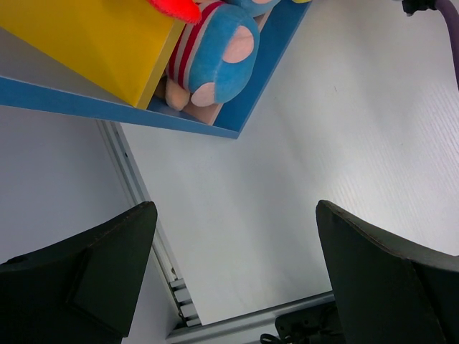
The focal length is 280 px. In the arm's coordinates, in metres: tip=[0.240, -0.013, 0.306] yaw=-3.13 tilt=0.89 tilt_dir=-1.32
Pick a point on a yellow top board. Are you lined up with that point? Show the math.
Yellow top board: pixel (117, 42)
Going straight down, the gripper lands at: (292, 181)
Error right in the image ≈ -0.084 m
Error up in the image ≈ 0.105 m
Image right, in the arm's axes = (cos(yaw), sin(yaw)) = (cos(-3.13), sin(-3.13)) = (-1.000, -0.012)
Image up, in the arm's axes = (-sin(yaw), cos(yaw)) = (0.012, -1.000)
Move = error right × image right + error up × image up = -0.084 × (-1.000, -0.012) + 0.105 × (0.012, -1.000) = (0.085, -0.104) m
New position = tip + move = (0.240, -0.013) + (0.085, -0.104) = (0.325, -0.117) m
Distance to move = √(0.085² + (-0.104)²) = 0.134 m
Lined up (within 0.02 m)? 0.134 ≥ 0.02, so no
